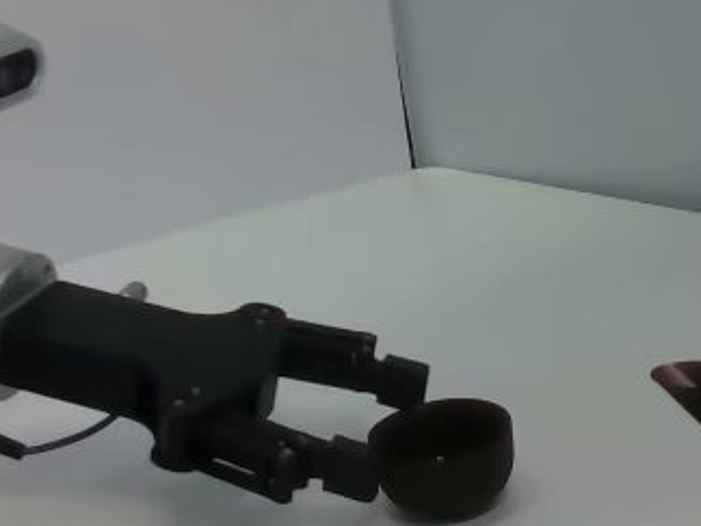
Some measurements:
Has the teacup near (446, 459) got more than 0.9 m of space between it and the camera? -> no
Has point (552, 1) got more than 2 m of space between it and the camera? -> no
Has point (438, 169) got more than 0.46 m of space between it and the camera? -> yes
